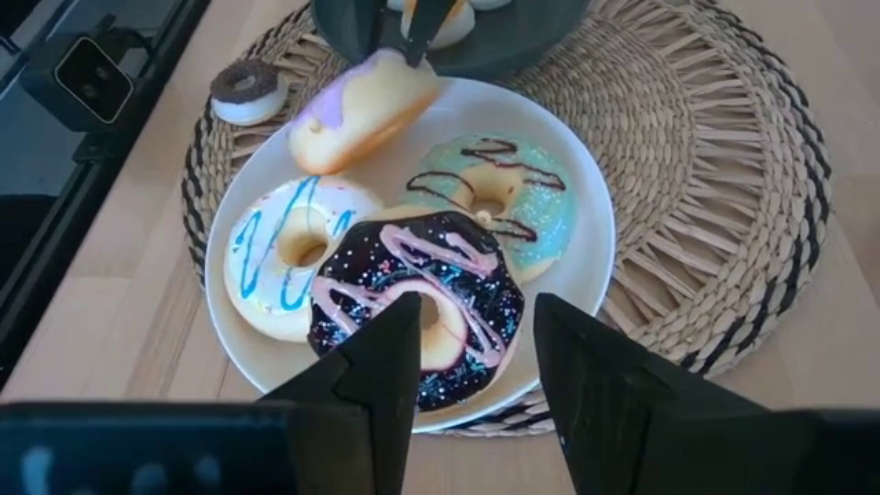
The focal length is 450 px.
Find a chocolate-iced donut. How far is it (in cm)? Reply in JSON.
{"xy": [432, 255], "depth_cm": 15.2}
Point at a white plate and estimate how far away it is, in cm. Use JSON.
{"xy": [477, 107], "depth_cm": 25.5}
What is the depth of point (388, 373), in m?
0.070
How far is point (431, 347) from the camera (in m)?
0.161
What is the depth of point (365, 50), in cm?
20.9
